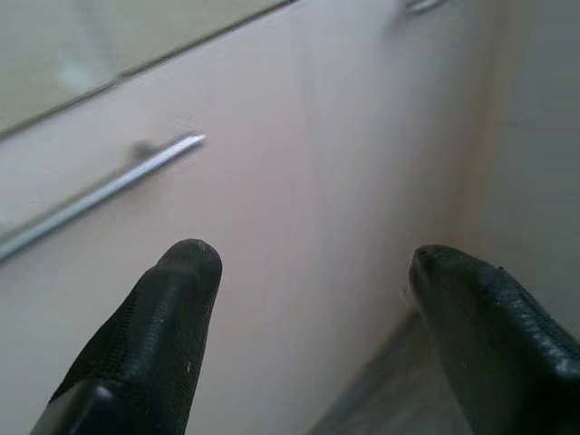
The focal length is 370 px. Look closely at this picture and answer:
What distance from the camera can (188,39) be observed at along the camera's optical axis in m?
0.220

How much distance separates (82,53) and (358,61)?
230 mm

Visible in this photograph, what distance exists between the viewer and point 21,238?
0.651ft

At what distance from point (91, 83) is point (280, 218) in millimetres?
207

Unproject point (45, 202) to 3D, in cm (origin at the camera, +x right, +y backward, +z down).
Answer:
(-13.4, -20.1, -1.0)

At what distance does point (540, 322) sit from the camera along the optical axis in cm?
6.1

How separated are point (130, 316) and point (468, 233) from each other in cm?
93.9

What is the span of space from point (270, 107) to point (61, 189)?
0.518 feet

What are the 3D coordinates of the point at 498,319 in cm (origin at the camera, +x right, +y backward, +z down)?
(3.7, -6.6, 1.8)

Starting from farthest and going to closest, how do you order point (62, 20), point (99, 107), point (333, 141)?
1. point (333, 141)
2. point (99, 107)
3. point (62, 20)

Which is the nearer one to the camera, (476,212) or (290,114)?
(290,114)

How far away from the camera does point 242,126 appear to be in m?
0.276

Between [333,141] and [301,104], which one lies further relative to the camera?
[333,141]

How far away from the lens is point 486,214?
0.837 metres

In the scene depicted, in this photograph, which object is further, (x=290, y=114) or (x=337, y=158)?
(x=337, y=158)

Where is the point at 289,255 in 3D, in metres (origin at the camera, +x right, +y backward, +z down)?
(-0.002, -0.403, 0.038)

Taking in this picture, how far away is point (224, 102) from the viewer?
254 millimetres

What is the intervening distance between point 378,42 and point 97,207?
0.277 m

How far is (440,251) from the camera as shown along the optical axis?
92mm

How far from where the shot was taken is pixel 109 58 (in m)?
0.193

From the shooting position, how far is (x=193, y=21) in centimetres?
21.7

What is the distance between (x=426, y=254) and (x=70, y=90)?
0.191 meters

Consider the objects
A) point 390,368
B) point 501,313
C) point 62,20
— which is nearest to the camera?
point 501,313
